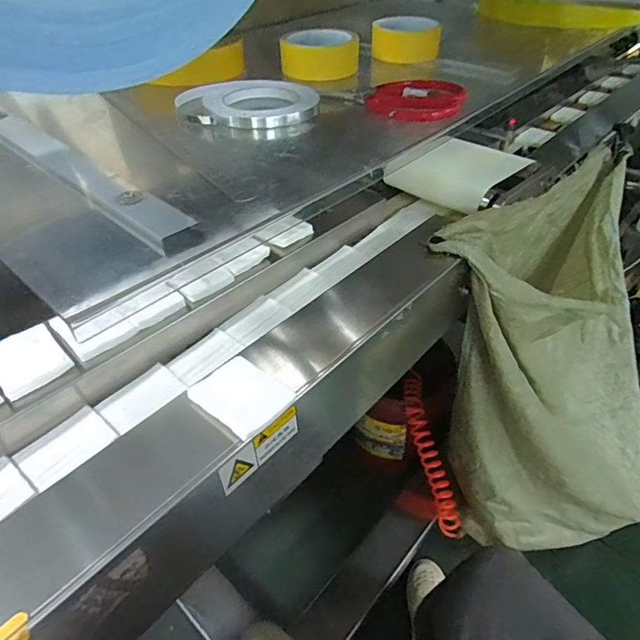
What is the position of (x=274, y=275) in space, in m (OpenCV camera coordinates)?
(-0.069, -0.067, 0.702)

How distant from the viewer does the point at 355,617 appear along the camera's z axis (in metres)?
1.171

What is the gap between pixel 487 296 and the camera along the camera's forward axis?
0.720 m

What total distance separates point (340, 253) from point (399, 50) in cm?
29.9

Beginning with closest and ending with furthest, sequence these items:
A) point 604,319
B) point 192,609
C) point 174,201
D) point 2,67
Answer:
point 2,67 → point 174,201 → point 192,609 → point 604,319

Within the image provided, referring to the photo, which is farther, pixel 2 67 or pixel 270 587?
pixel 270 587

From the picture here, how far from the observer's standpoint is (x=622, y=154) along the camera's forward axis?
1.038 metres

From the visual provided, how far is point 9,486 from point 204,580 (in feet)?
2.304

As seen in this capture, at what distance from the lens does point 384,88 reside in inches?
20.04

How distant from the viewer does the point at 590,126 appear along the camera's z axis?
55.52 inches

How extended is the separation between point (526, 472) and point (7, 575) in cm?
99.1

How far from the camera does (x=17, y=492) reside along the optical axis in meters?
0.464

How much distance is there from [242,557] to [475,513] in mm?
606

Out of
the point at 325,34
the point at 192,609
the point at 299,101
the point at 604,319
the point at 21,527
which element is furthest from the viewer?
the point at 604,319

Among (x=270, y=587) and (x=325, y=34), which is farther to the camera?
(x=270, y=587)

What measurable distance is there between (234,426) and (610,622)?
133.4 cm

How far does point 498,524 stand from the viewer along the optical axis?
1078mm

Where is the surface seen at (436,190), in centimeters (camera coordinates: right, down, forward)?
(20.1, -22.4, 80.7)

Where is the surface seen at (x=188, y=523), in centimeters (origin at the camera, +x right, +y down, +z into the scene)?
(-22.7, 35.2, 80.5)

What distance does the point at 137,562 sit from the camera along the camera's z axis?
39.8 centimetres

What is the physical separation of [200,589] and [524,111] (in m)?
1.580

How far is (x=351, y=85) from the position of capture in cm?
59.0

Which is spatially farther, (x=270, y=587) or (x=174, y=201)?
(x=270, y=587)
